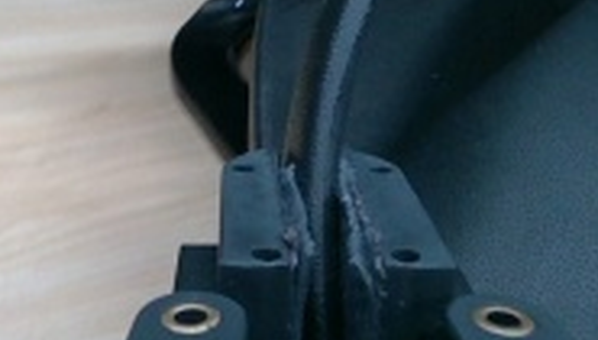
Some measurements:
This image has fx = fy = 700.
Please identify which of the surface at (567, 244) and the surface at (172, 98) is nearest the camera.
=> the surface at (567, 244)
Estimate depth: the surface at (279, 247).
=> roughly 8.5 cm
Is the surface at (541, 160) nearer the camera than the surface at (14, 150), or is it the reverse?
=> the surface at (541, 160)
